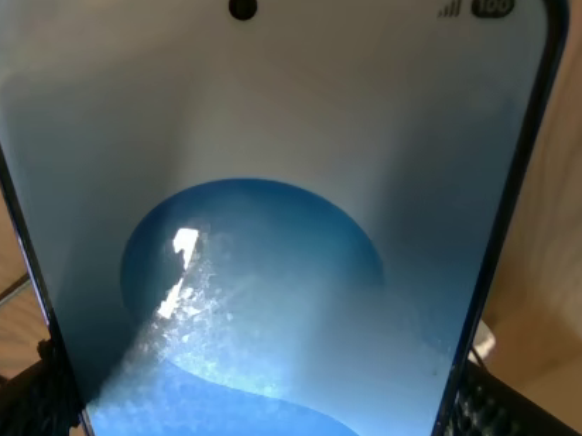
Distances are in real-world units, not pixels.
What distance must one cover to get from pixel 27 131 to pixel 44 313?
3.5cm

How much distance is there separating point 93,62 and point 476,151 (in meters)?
0.054

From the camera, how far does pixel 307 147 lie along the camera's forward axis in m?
0.065

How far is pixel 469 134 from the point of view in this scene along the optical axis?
6.5 cm

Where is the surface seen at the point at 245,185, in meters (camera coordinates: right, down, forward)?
(-0.007, -0.005, 0.067)

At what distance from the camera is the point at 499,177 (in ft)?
0.224

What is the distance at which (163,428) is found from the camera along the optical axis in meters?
0.093

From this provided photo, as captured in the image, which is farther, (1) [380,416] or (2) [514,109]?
(1) [380,416]

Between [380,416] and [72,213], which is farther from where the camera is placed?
[380,416]

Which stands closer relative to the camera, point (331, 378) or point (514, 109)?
point (514, 109)

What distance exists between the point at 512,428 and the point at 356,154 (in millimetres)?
50

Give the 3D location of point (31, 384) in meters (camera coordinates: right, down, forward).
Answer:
(-0.048, 0.031, 0.081)

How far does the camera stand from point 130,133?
63 mm

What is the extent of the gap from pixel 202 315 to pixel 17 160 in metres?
0.038

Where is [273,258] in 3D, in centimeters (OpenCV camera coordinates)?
(-0.3, 0.7, 7.3)

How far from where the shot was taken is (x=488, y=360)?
714 millimetres

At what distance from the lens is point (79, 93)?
6.1 cm

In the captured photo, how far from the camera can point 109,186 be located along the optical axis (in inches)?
2.65

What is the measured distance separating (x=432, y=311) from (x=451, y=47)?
0.042 meters

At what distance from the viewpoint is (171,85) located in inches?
2.38

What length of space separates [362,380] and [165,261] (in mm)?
42
